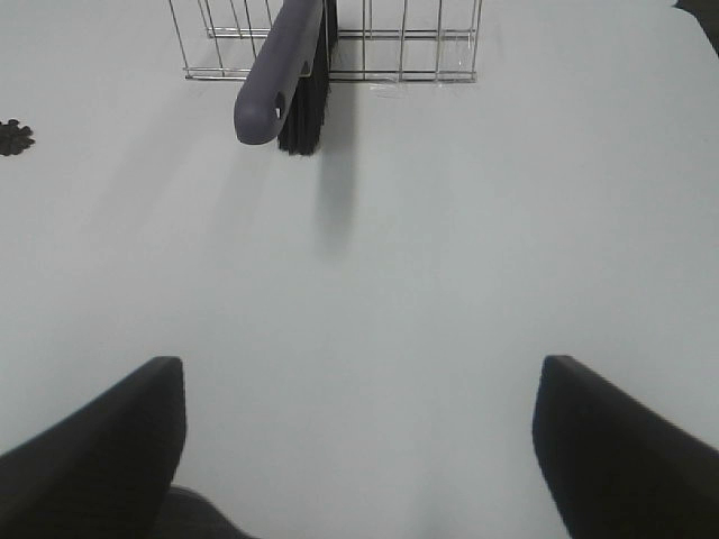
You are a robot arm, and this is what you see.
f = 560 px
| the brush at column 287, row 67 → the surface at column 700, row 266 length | 332 mm |
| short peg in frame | false |
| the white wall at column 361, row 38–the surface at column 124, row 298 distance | white wall not visible |
